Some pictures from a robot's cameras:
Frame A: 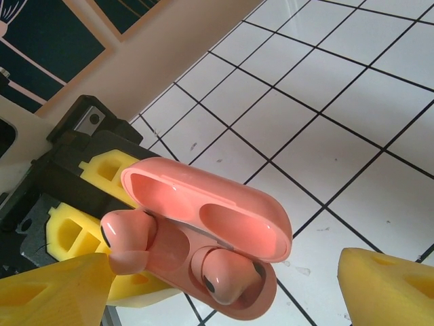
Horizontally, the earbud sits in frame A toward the left.
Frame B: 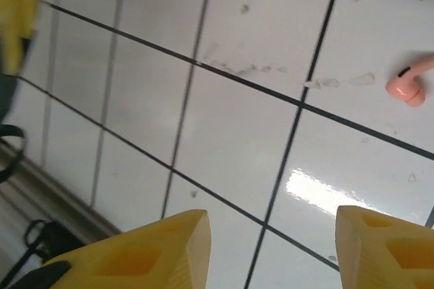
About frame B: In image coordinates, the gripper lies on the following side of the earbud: left.
